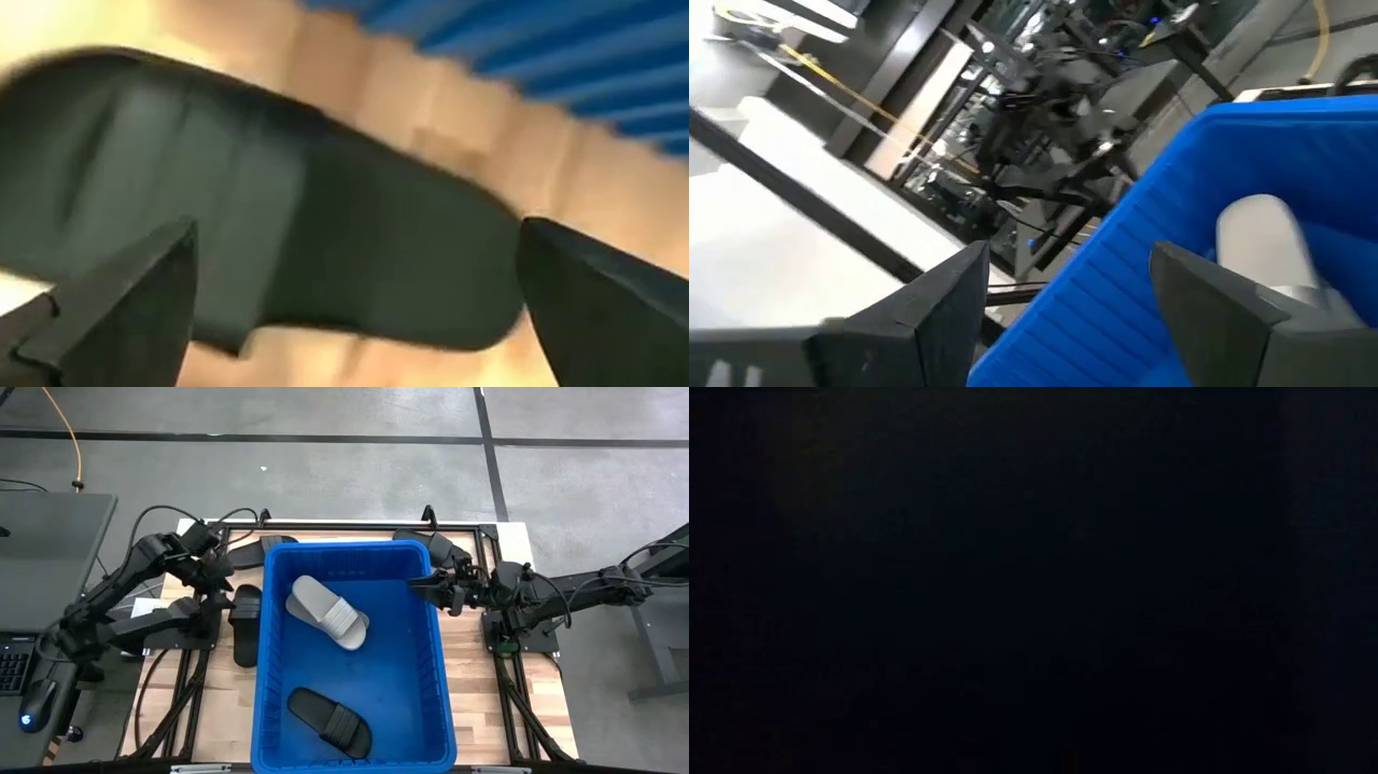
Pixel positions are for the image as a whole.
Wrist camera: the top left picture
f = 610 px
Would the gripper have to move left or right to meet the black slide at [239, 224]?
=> Left.
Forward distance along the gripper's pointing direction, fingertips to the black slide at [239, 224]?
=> 3.8 inches.
